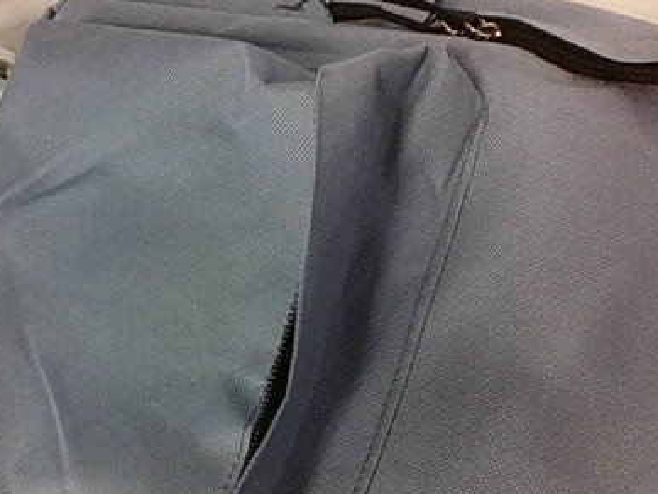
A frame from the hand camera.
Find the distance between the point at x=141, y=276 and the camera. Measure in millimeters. approx. 184 millimeters
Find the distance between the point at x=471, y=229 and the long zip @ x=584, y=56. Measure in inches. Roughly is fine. approx. 3 inches
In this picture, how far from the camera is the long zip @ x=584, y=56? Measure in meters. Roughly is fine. approx. 0.19 meters
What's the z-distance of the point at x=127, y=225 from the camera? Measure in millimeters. approx. 188 millimeters
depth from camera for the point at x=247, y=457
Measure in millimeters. approx. 159 millimeters
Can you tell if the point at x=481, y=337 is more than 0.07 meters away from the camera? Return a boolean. true
